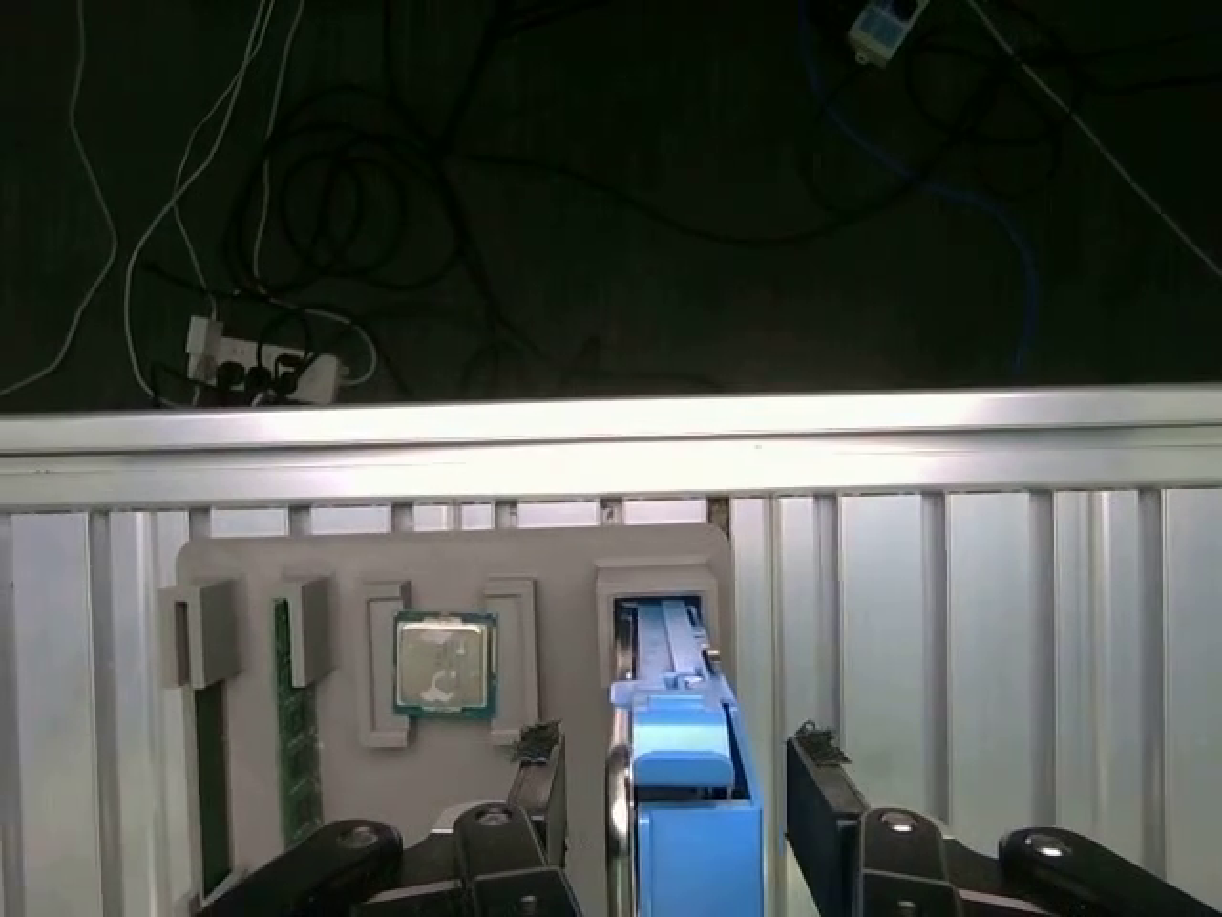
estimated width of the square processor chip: 3.6 cm
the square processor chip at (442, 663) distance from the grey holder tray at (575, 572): 5.7 cm
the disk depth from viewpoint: 12.5 cm
